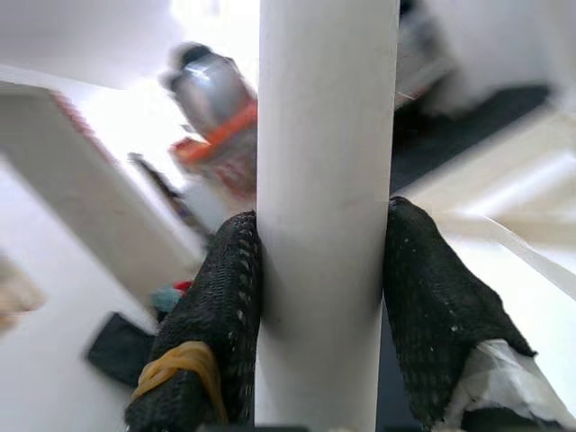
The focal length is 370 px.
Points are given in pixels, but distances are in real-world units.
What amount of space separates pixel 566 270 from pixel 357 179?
302 mm

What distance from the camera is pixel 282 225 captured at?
0.258ft

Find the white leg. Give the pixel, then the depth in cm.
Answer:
[329, 216], 7.5 cm

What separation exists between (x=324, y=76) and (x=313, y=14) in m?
0.011

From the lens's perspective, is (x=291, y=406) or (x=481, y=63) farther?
(x=481, y=63)

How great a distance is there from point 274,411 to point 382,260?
46mm

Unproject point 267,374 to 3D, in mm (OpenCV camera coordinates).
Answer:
(-5, 40, 89)

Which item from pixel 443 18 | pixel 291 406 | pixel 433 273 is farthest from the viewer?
pixel 443 18

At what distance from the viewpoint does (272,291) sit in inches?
3.28

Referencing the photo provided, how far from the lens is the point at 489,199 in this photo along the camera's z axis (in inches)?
17.54

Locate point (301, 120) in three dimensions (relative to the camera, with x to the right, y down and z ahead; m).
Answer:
(0.003, -0.018, 0.072)

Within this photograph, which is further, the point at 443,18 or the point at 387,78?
the point at 443,18

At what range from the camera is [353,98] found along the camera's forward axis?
0.231ft

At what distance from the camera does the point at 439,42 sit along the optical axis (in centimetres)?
86.8

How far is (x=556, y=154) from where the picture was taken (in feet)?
1.488

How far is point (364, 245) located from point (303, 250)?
1.3 cm

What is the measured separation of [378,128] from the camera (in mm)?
74

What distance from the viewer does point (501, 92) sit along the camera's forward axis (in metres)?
0.852
